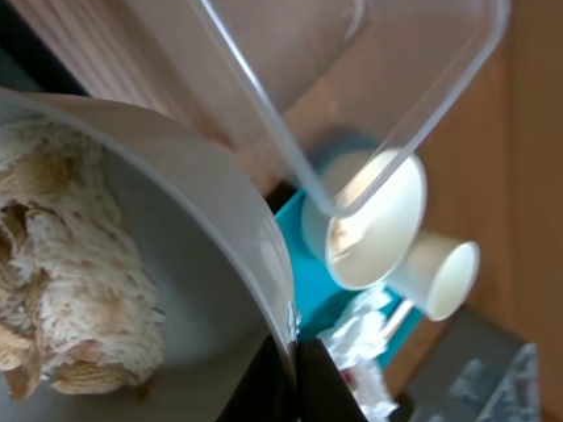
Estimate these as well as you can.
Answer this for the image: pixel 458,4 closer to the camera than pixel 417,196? yes
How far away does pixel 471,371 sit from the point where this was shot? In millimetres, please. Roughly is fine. 595 mm
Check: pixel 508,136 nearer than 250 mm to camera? no
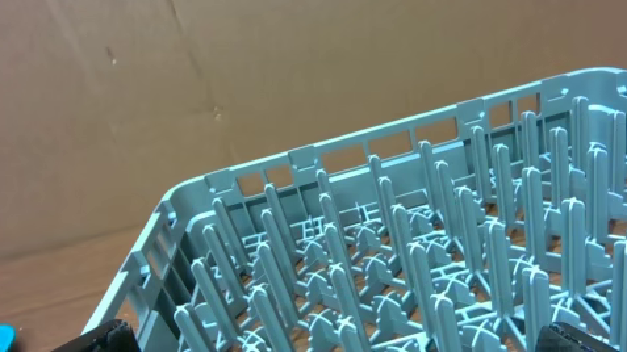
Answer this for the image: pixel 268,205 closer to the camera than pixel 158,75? yes
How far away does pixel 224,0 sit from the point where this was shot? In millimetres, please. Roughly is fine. 535 mm
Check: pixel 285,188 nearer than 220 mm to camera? no
